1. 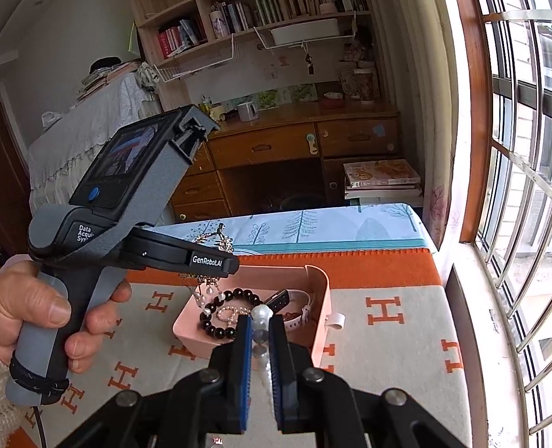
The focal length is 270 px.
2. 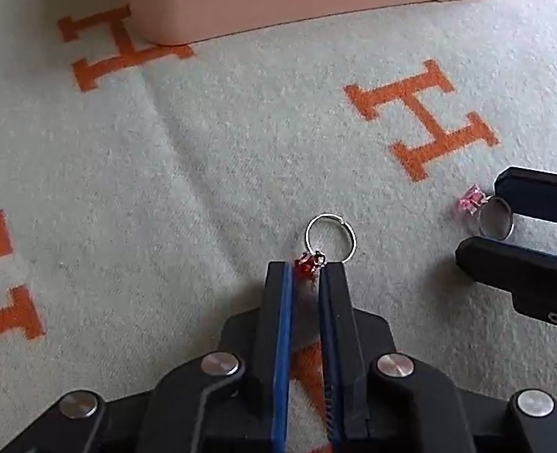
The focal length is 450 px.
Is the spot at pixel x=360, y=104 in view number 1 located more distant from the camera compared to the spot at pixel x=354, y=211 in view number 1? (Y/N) Y
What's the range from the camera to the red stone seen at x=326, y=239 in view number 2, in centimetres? 13.9cm
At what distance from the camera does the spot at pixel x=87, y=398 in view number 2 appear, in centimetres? 7.2cm
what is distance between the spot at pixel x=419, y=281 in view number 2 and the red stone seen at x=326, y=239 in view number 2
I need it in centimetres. 3.2cm
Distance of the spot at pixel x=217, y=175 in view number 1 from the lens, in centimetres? 125.6cm
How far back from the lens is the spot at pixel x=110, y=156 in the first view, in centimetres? 16.2cm
